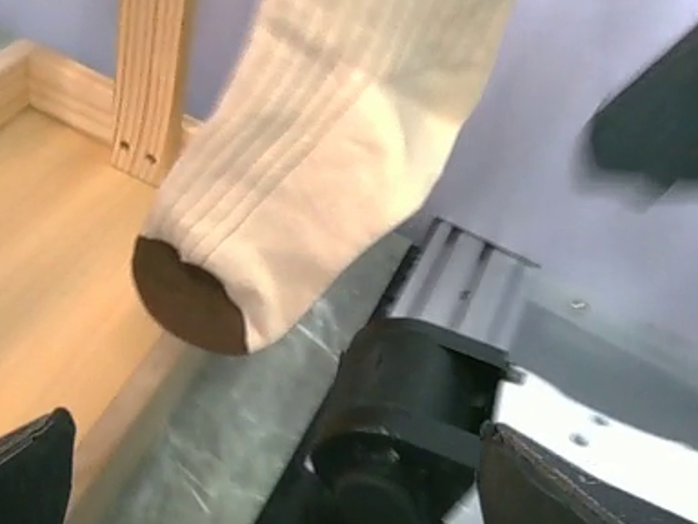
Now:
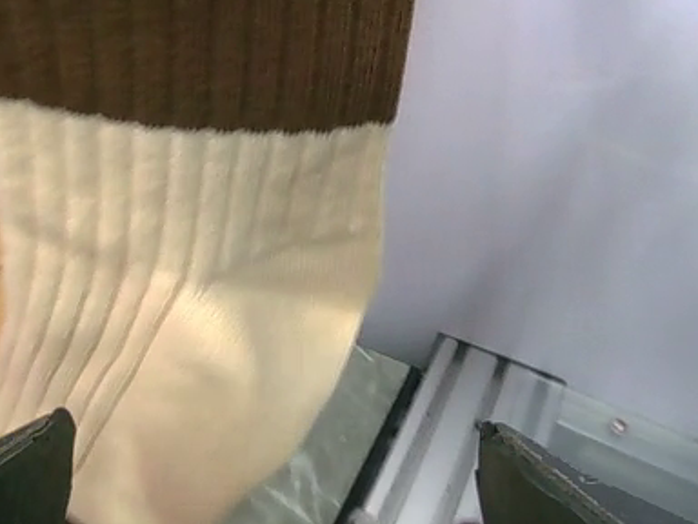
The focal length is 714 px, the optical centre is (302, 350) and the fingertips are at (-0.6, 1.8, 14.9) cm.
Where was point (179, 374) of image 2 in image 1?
[350, 147]
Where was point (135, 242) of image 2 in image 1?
[348, 48]
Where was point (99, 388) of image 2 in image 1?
[280, 160]
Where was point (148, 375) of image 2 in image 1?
[324, 149]
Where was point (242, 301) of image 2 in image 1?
[400, 101]
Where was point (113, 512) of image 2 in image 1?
[252, 267]
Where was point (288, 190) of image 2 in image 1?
[448, 24]
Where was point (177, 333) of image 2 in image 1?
[356, 117]
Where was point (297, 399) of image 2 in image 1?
[419, 176]
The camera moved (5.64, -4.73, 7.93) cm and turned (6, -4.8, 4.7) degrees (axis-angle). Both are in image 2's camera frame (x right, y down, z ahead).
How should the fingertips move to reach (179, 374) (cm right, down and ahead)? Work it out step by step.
Match in image 1: (350, 147)
Lens distortion: small
Without the rotation = (350, 147) rotated by (-6, 4.8, -4.7) degrees = (395, 219)
Parallax in x = 395 − 179 = 216 px
Pixels from centre = 395 − 302 = 93 px
Depth = (focal length × move right − pixels from centre × move ahead) / parallax = (714 × 5.64 − 93 × 7.93) / 216 = (4026.96 − 737.49) / 216 = 3289.47 / 216 = 15.2 cm
Right of the camera = (x − centre x) × depth / focal length = (179 − 302) × 15.2 / 714 = -2.6 cm
Down from the camera = (y − centre y) × depth / focal length = (374 − 350) × 15.2 / 714 = 0.5 cm
Offset = (right, down, depth) − fingertips = (-2.6, 0.5, 15.2) − (-0.6, 1.8, 14.9) = (-2.0, -1.3, 0.3) cm
Is that point where the fingertips would close? maybe
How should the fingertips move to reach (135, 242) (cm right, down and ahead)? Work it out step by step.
Match in image 1: (348, 48)
Lens distortion: small
Without the rotation = (348, 48) rotated by (-6, 4.8, -4.7) degrees = (384, 126)
Parallax in x = 384 − 135 = 249 px
Pixels from centre = 384 − 302 = 82 px
Depth = (focal length × move right − pixels from centre × move ahead) / parallax = (714 × 5.64 − 82 × 7.93) / 249 = (4026.96 − 650.26) / 249 = 3376.7 / 249 = 13.6 cm
Right of the camera = (x − centre x) × depth / focal length = (135 − 302) × 13.6 / 714 = -3.2 cm
Down from the camera = (y − centre y) × depth / focal length = (242 − 350) × 13.6 / 714 = -2.1 cm
Offset = (right, down, depth) − fingertips = (-3.2, -2.1, 13.6) − (-0.6, 1.8, 14.9) = (-2.6, -3.9, -1.3) cm
Is that point where the fingertips would close? no
